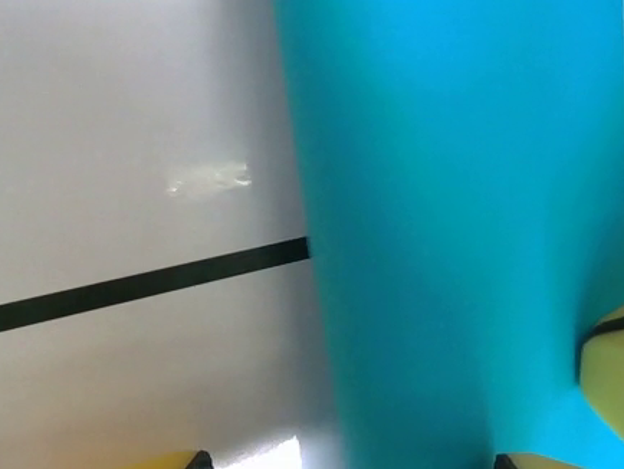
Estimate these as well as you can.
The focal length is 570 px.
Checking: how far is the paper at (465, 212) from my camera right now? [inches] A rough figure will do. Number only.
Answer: 4
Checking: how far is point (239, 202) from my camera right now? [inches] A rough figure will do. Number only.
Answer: 4
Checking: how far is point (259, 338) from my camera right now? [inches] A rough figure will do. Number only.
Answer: 4
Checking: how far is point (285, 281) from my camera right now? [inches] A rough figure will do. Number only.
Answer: 4
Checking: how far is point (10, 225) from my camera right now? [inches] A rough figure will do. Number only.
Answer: 3
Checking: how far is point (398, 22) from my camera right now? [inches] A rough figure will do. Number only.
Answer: 4
